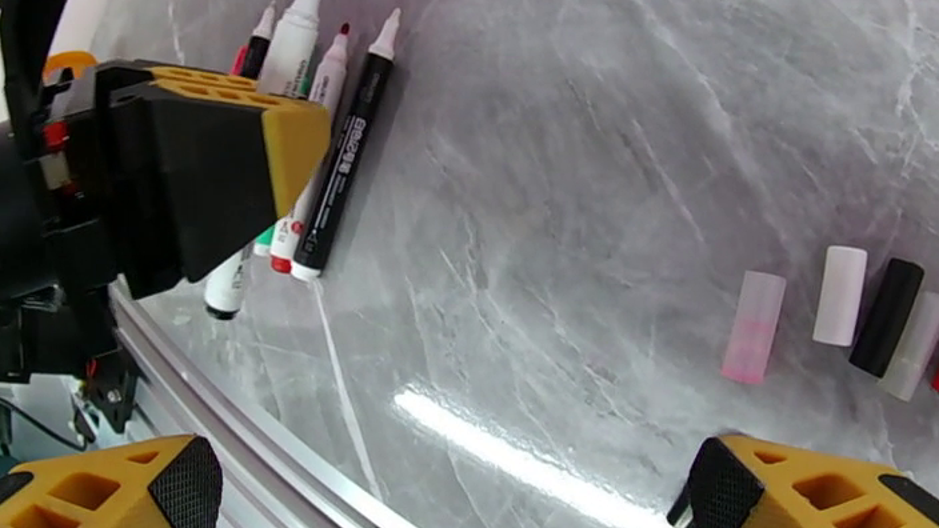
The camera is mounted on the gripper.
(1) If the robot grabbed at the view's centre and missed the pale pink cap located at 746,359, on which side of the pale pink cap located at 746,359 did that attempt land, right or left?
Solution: left
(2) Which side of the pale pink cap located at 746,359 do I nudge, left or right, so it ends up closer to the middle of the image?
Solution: right
